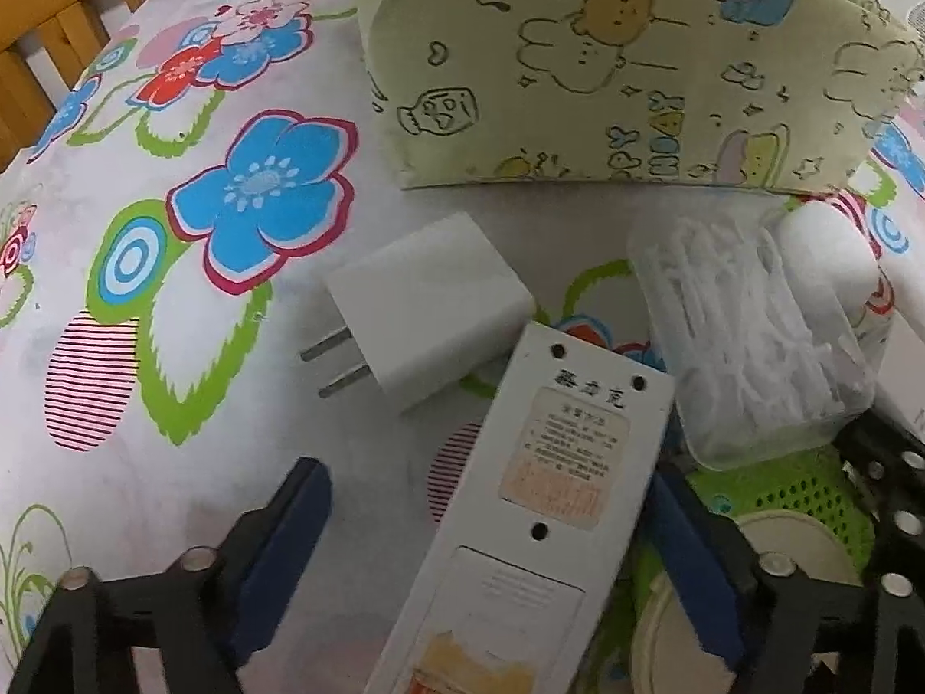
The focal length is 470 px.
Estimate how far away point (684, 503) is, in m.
0.091
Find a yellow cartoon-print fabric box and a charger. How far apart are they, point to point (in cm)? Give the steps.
Yellow cartoon-print fabric box: pixel (559, 21), depth ≈ 10.0 cm
Charger: pixel (431, 305), depth ≈ 12.2 cm
Difference across the image ≈ 8.0 cm
Depth difference = 12.2 - 10.0 = 2.2 cm
Total distance = √(difference across the image² + depth difference²) = √(8.0² + 2.2²) = 8.3 cm
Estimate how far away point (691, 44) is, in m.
0.104
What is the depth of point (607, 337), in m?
0.145
